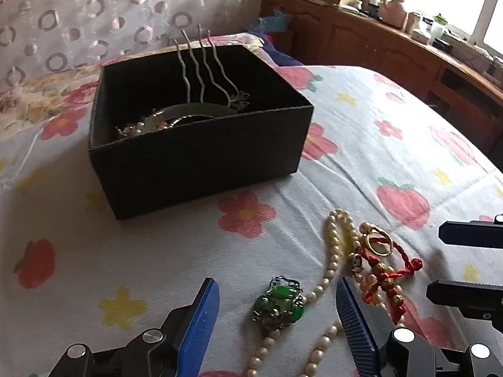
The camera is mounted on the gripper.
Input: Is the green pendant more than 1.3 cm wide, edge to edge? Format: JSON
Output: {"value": true}
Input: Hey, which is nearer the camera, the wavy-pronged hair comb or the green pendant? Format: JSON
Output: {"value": "green pendant"}
